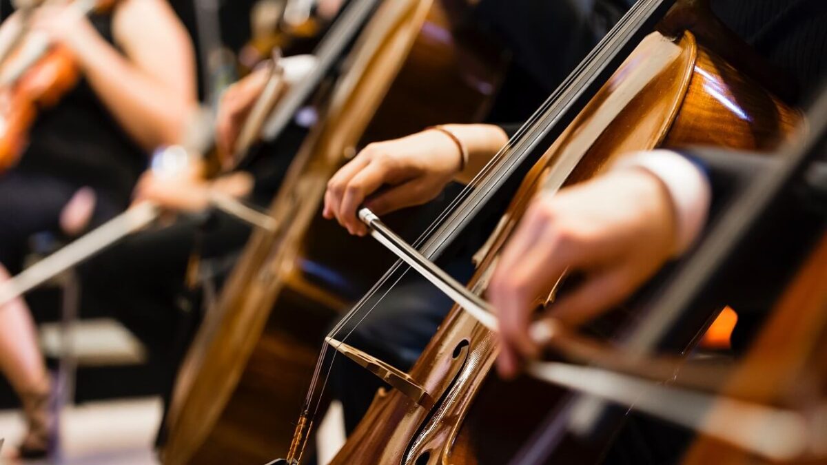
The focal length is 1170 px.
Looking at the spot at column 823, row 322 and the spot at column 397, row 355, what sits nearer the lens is the spot at column 823, row 322.
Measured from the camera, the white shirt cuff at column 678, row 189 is one hundred centimetres away.
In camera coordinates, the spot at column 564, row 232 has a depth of ninety-six centimetres.
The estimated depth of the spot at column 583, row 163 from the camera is one hundred twenty-one centimetres.
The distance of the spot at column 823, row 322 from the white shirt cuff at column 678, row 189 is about seventeen centimetres.
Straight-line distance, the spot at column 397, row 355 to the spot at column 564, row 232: fifty-seven centimetres.
